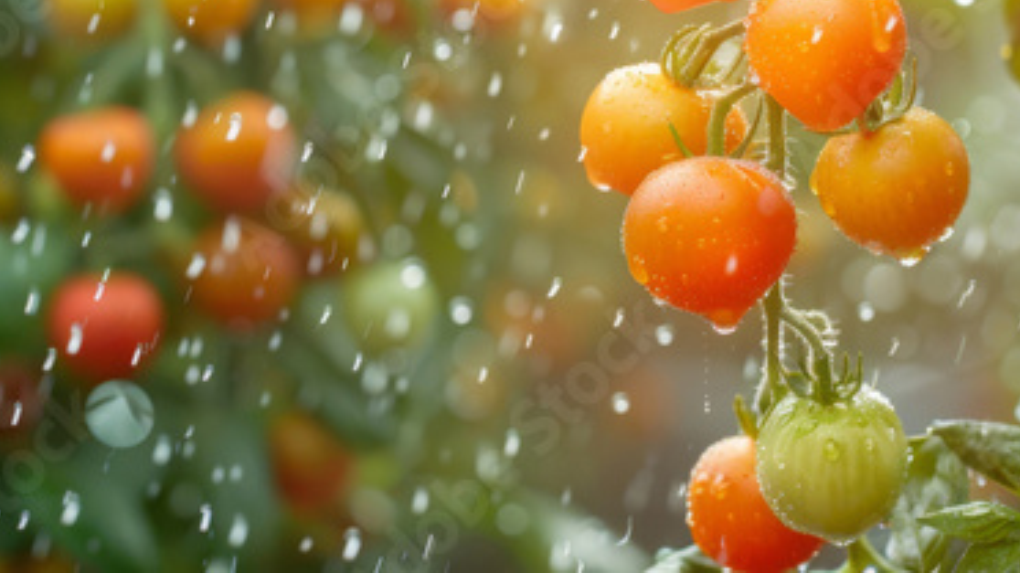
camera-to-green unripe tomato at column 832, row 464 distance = 389mm
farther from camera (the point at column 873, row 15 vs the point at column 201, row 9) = The point at column 201, row 9
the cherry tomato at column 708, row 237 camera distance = 383mm
